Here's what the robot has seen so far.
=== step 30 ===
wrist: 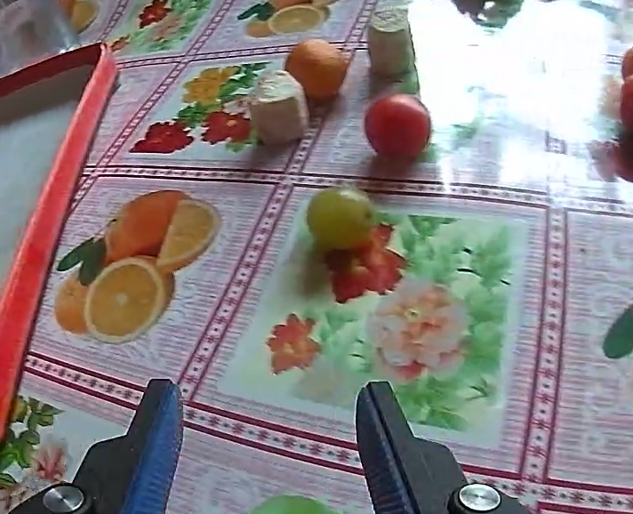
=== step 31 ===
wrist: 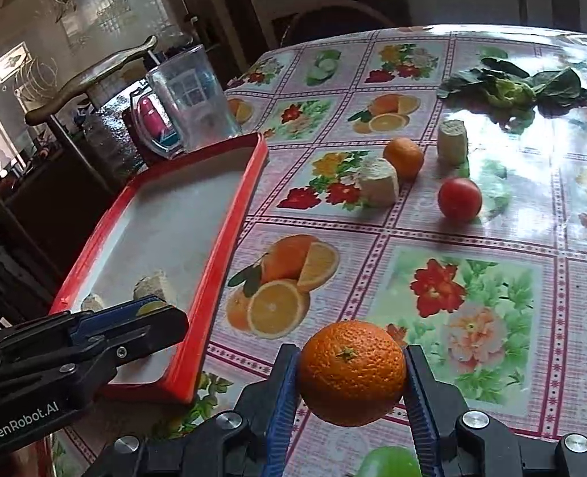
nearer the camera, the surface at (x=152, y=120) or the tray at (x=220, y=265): The tray at (x=220, y=265)
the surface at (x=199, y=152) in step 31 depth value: 0.417 m
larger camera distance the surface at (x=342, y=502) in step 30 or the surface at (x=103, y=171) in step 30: The surface at (x=103, y=171) in step 30
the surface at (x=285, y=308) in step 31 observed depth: 0.226 m
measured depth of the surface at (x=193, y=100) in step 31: 0.395 m
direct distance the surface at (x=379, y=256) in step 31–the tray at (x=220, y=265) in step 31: 0.115 m
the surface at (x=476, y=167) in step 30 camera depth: 0.239 m
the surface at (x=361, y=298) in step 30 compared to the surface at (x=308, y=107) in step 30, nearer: The surface at (x=361, y=298) in step 30
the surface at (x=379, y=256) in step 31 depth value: 0.228 m
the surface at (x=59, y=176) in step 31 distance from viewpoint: 1.042 m
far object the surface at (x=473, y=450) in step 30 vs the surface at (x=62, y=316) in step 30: The surface at (x=62, y=316) in step 30
